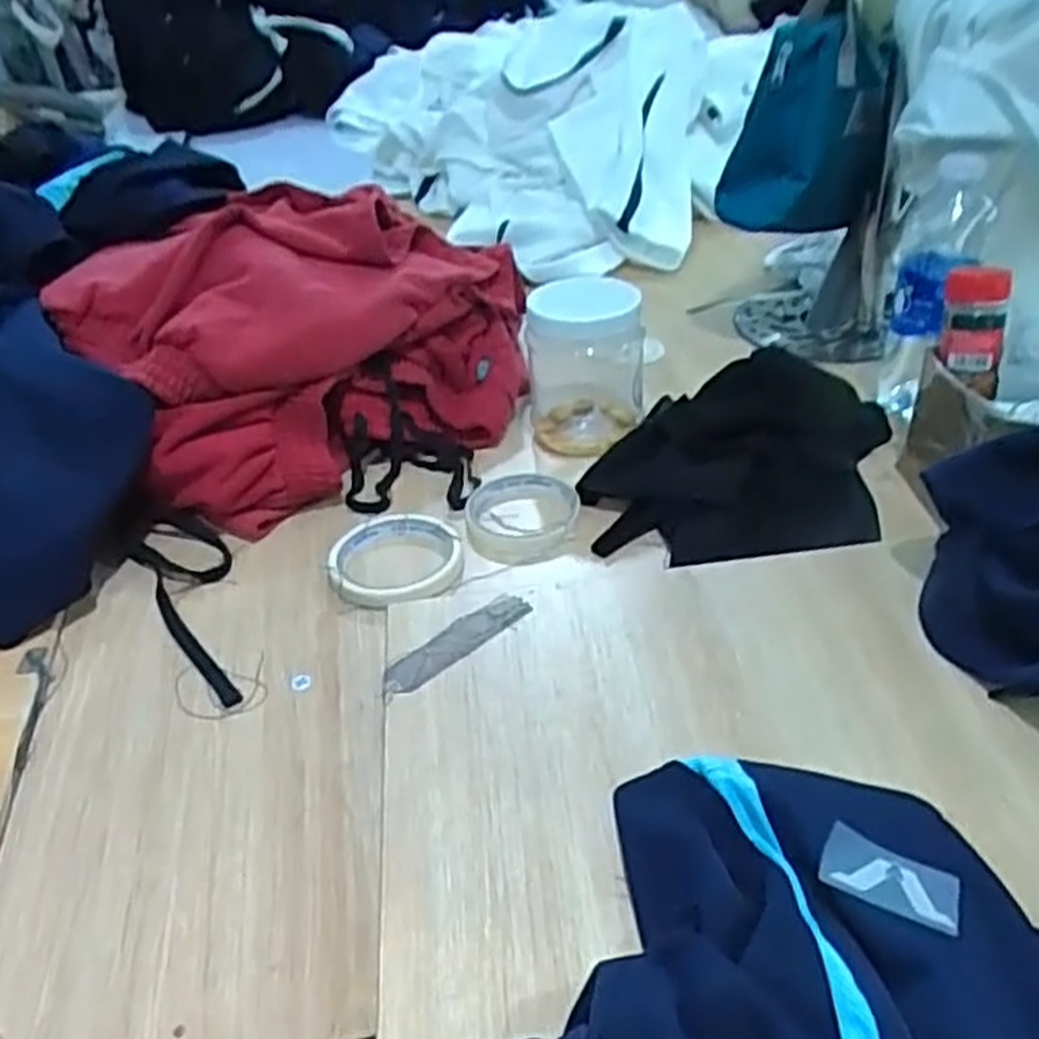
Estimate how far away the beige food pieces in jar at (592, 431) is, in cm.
78.9
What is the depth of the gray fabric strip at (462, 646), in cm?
53.4
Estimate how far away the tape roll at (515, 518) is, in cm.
69.4
